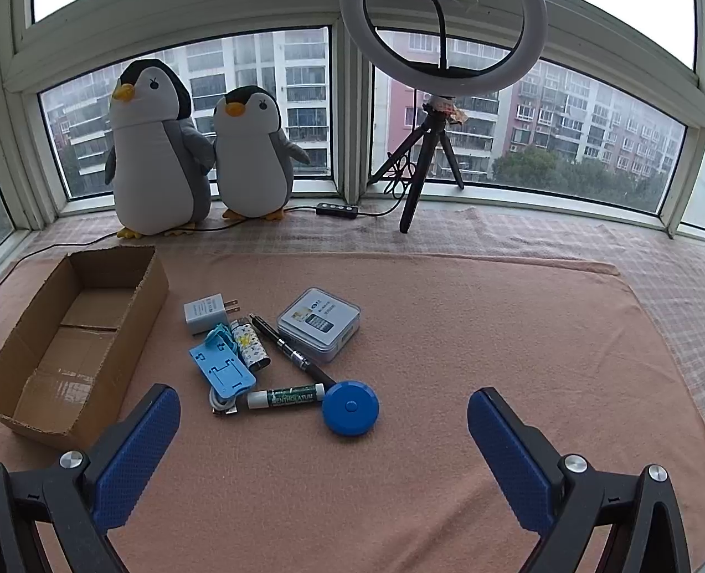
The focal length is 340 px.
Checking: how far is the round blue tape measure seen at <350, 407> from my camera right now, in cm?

The depth is 28.6cm.

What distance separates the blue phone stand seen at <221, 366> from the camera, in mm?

301mm or so.

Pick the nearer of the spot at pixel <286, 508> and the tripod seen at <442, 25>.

It's the spot at pixel <286, 508>.

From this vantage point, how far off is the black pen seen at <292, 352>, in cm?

33.4cm.

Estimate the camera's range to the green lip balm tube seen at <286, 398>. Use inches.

Roughly 11.5in.

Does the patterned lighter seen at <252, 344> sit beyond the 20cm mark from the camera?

Yes.

